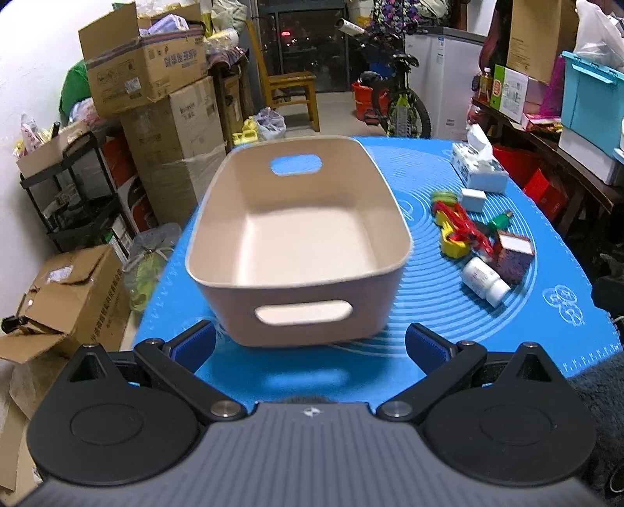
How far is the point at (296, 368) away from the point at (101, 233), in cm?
100.1 cm

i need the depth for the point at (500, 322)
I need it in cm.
30.1 cm

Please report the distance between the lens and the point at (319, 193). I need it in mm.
494 mm

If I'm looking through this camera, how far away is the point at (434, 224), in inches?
17.8 in

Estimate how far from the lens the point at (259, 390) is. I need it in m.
0.270 m

